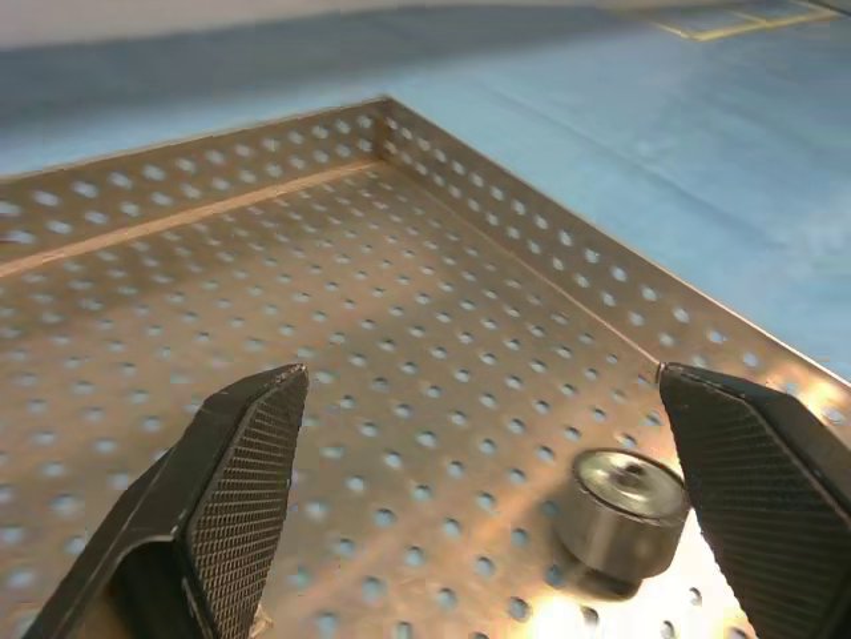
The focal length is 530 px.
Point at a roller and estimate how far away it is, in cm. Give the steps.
Pixel: (621, 509)
Opposite edges: (602, 572), (641, 455)
Span in the image = √((641 − 602)² + (572 − 455)²) = 123 px
Real span ≈ 3.8 cm
Depth = focal length × real span / span in the image = 530 × 3.8 / 123 = 16.4 cm
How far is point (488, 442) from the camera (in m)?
0.195
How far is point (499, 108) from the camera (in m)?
0.409
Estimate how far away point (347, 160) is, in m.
0.307
